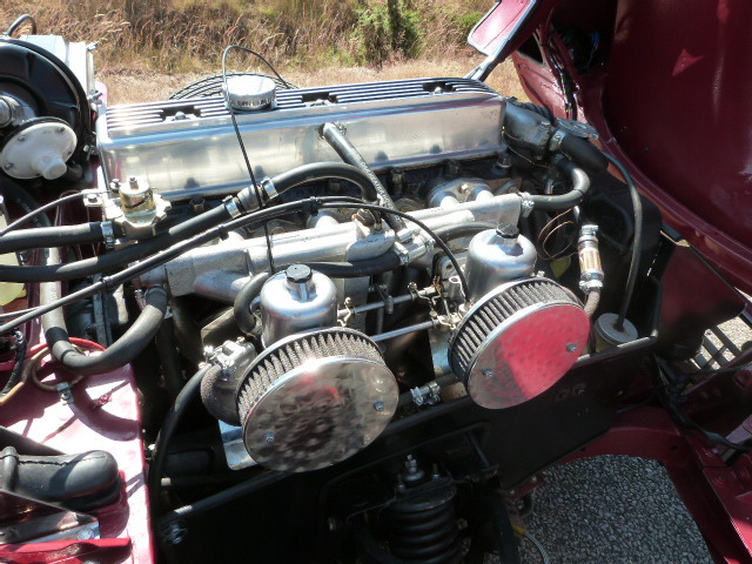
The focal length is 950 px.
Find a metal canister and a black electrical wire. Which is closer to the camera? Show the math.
Metal canister: at (296, 303), depth ~ 93.7 cm
Black electrical wire: at (241, 139), depth ~ 113.3 cm
Depths: 93.7 < 113.3
Answer: metal canister
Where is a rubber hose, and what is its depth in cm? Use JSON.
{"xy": [169, 434], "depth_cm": 97.6}
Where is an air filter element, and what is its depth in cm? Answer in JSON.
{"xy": [315, 400], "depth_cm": 91.6}
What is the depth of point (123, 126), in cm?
114.2
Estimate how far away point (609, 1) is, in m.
1.541
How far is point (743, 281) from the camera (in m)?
1.304
